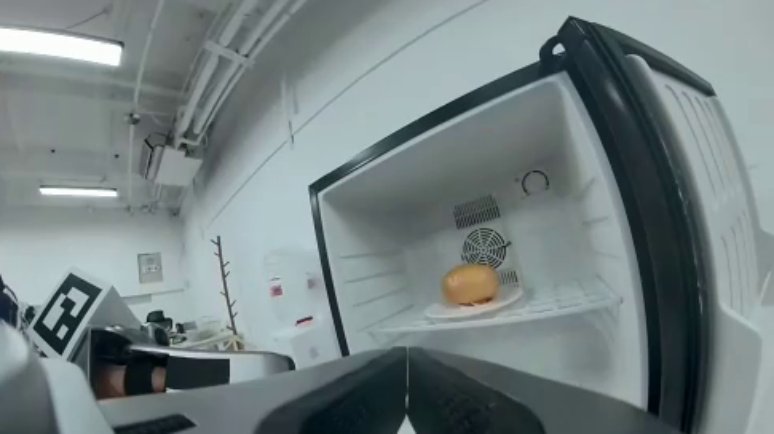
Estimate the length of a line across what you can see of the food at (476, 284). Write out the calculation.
Physical size ≈ 8.4 cm
Opposite edges: (442, 284), (498, 284)
Size in the image = 498 - 442 = 56 px
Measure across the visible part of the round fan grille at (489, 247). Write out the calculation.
Physical size ≈ 8.4 cm
Opposite edges: (463, 242), (507, 251)
Size in the image = √((507 - 463)² + (251 - 242)²) = 45 px
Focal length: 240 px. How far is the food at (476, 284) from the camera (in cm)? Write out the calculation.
Depth = focal length · physical size / size in the image = 240 · 8.4 / 56 = 36.0 cm
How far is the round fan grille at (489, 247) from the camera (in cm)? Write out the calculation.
Depth = focal length · physical size / size in the image = 240 · 8.4 / 45 = 44.8 cm
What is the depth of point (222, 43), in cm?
112.9
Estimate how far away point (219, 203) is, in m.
2.231
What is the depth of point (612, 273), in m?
0.225
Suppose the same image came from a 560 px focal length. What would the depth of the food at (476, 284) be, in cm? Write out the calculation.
Depth = focal length · physical size / size in the image = 560 · 8.4 / 56 = 84.0 cm
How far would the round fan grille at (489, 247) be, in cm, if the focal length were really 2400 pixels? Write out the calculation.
Depth = focal length · physical size / size in the image = 2400 · 8.4 / 45 = 448.0 cm
